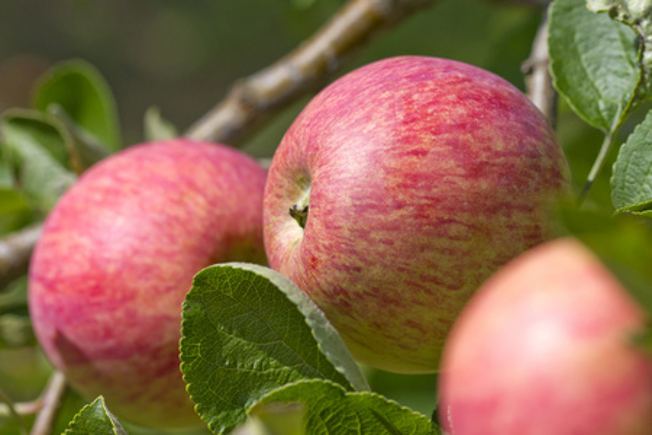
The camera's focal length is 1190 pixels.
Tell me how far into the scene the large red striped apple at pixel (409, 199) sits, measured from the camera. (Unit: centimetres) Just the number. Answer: 25.6
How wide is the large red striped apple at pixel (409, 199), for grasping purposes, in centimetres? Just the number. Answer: 6.4
